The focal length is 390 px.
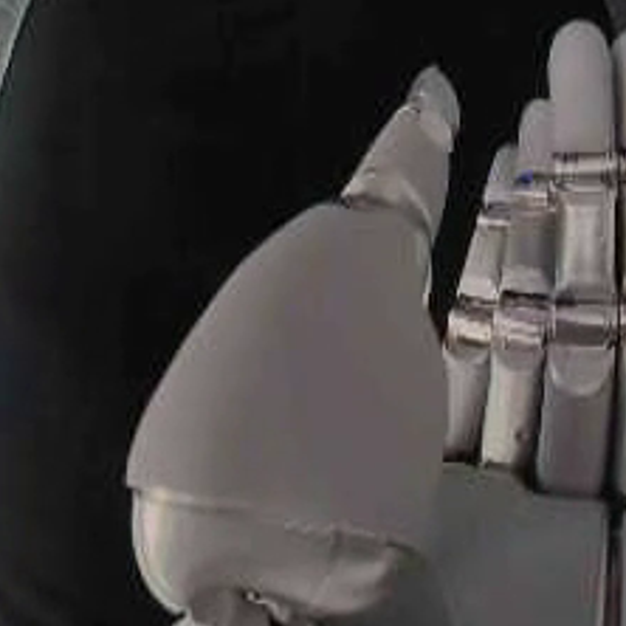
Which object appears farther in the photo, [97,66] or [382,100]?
[97,66]

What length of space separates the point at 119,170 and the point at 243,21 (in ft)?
1.260

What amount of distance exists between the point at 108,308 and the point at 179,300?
6.68 inches

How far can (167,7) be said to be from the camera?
86.4 centimetres

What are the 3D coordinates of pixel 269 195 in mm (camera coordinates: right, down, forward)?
(-79, -161, 662)

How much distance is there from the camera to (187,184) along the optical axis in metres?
0.725

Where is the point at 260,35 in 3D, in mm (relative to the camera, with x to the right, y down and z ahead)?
(-132, -468, 740)

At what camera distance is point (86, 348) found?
72.1 centimetres

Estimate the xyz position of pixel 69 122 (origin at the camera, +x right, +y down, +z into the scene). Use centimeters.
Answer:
(-68.5, -37.3, 90.1)

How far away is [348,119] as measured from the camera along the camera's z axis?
633mm

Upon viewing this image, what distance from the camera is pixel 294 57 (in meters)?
0.698

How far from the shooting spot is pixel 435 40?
59.5cm

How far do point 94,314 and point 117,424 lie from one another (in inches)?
7.07

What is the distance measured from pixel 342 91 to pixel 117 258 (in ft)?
1.706

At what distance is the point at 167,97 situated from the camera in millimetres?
792

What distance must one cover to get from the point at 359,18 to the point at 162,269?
1.793ft

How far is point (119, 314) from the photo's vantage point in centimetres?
71.5

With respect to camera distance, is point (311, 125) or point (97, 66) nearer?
point (311, 125)

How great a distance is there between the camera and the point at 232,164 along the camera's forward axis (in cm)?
69.9

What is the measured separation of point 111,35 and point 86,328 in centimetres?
68.1
